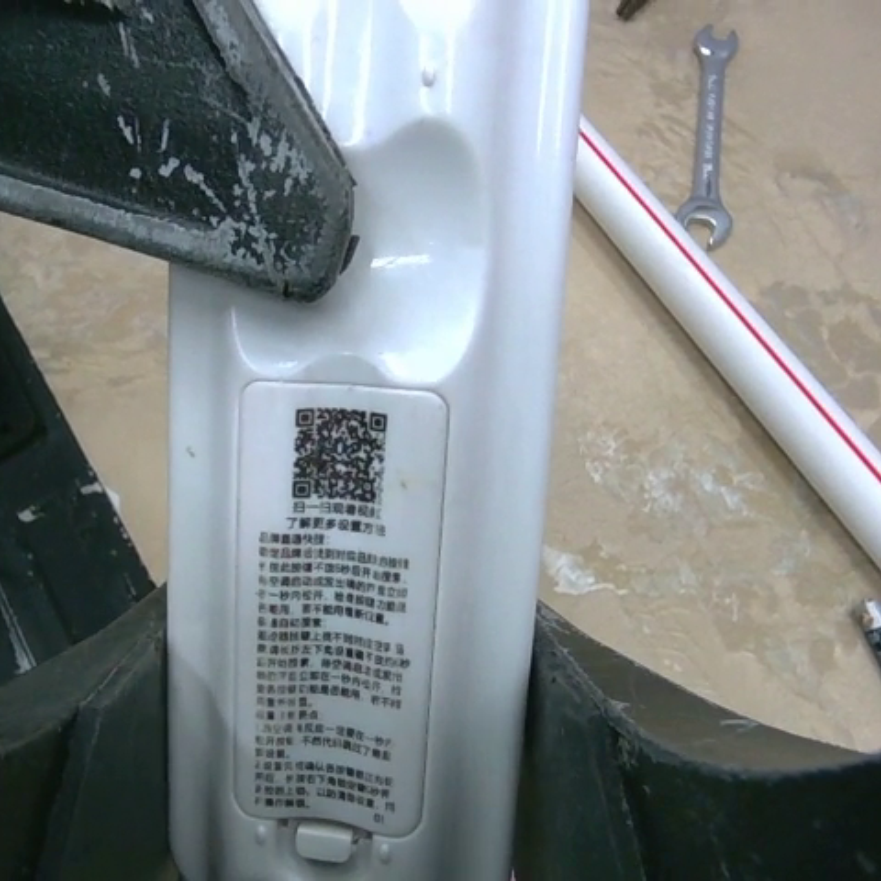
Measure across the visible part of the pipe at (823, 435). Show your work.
Real size ~ 2.4 cm
Endpoints: (795, 461), (847, 415)
Apparent size = sqrt((847 - 795)**2 + (461 - 415)**2) = 69 px
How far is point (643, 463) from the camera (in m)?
0.32
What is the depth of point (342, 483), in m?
0.09
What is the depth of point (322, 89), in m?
0.09
